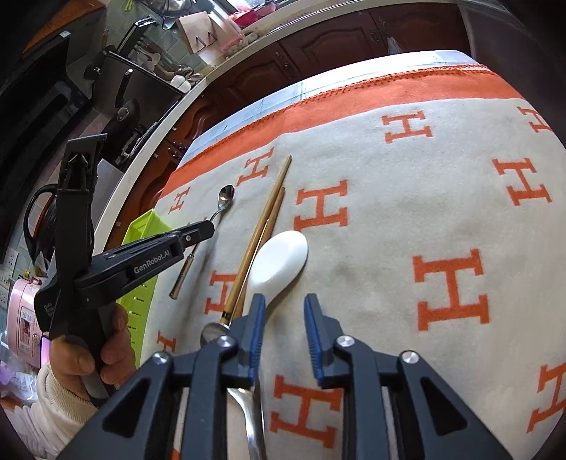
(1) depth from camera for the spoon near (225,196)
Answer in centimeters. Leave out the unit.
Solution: 24.1
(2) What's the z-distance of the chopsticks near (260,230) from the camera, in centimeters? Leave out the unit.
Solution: 18.6
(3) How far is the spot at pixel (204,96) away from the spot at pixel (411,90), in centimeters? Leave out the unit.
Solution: 82.6
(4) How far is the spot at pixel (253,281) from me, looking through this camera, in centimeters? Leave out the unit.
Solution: 14.6
